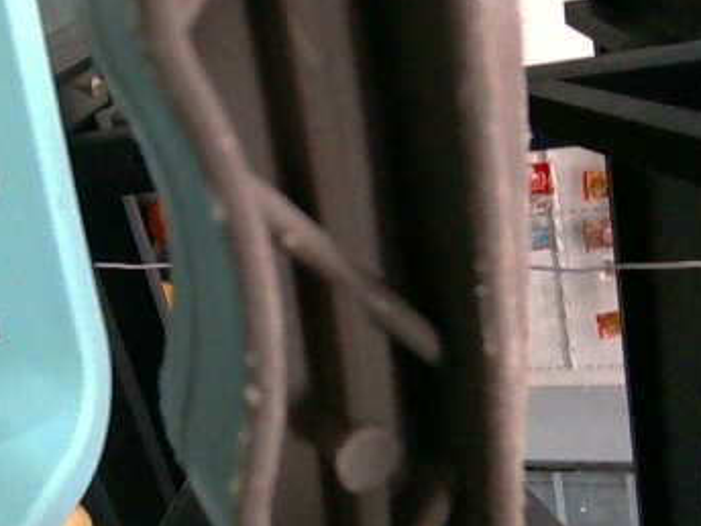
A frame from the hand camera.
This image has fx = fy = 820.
Operator: In three-dimensional space, how far apart are the surface at <58, 359> and the surface at <35, 357>?
Robot: 0.3 inches
Operator: More than 3.8 inches between the camera and the surface at <54, 449>? Write 1 for yes and 0 for no.
Robot: 1
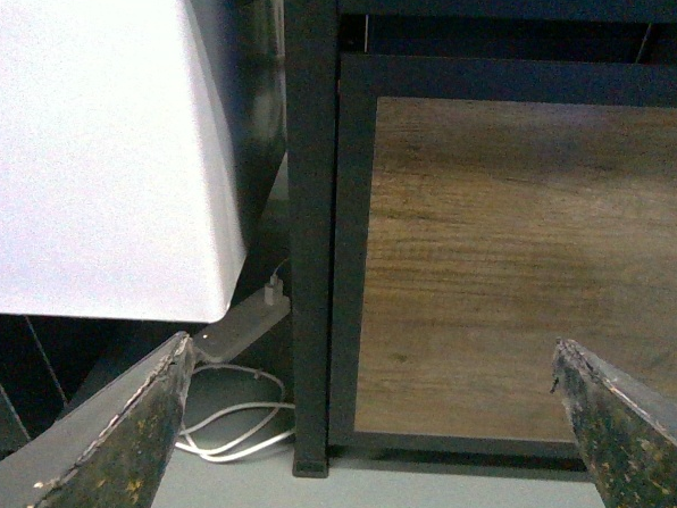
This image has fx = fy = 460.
Operator: In three-dimensional space, how far apart are the surface at <479, 348> and the surface at <47, 447>?
Robot: 17.8 inches
Operator: More than 9 inches between the camera and the surface at <479, 348>? Write 1 for yes and 0 for no.
Robot: 1
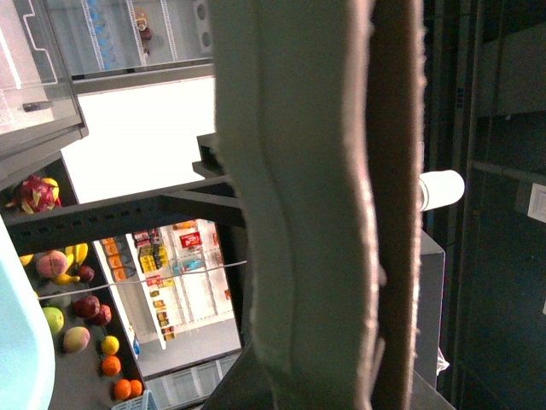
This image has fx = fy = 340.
Operator: In three-dimensional space, how far apart are the surface at <432, 268> and the surface at <32, 149>?
Robot: 36.7 inches
Operator: More than 25 inches between the camera and the surface at <32, 149>? Write 1 for yes and 0 for no.
Robot: 1
